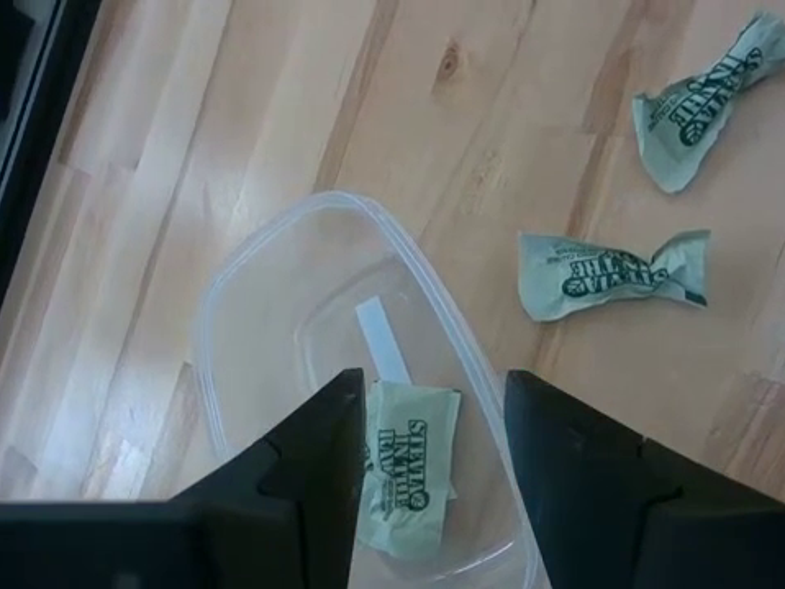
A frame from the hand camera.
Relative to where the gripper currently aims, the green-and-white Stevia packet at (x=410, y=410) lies 0.2 cm to the left and 4.7 cm down.
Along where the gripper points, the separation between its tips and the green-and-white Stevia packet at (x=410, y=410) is 6.9 cm.
